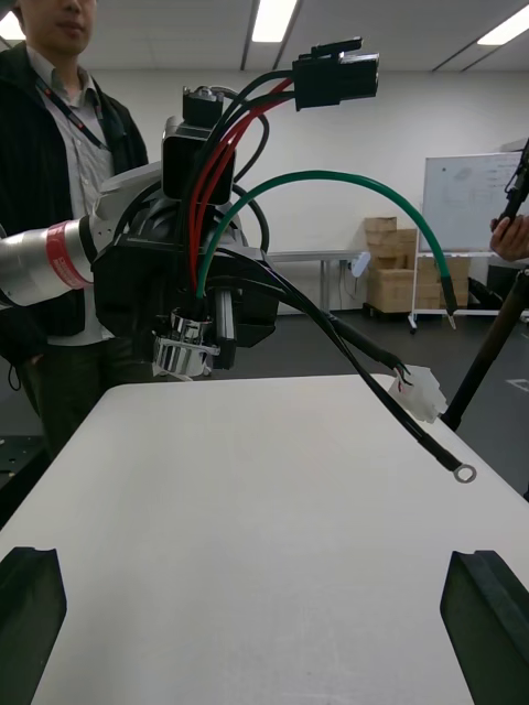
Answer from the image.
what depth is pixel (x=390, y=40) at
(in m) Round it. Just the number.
4.17

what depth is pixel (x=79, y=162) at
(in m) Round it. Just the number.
1.02

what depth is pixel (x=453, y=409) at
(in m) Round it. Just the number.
1.15

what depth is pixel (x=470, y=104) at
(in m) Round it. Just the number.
4.95

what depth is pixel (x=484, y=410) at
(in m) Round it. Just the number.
2.66

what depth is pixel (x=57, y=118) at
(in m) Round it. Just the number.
0.99

